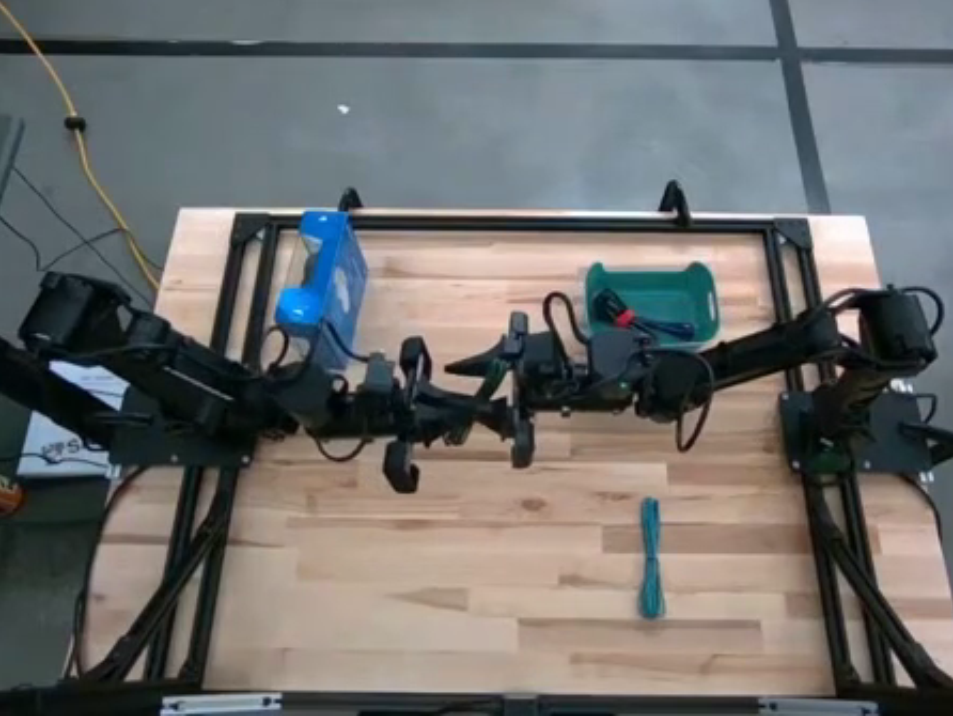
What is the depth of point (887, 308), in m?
0.69
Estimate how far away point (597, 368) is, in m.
0.71
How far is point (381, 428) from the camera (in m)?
0.79
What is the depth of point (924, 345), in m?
0.66
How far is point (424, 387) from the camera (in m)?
0.80
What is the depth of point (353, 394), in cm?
80.6
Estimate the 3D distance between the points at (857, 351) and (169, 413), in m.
0.81
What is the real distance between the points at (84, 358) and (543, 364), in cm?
46.1
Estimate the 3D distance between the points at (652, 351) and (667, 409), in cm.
8.8
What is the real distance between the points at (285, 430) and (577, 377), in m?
0.34
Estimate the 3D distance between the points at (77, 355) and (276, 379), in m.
0.19
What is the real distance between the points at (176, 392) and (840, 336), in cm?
77.3
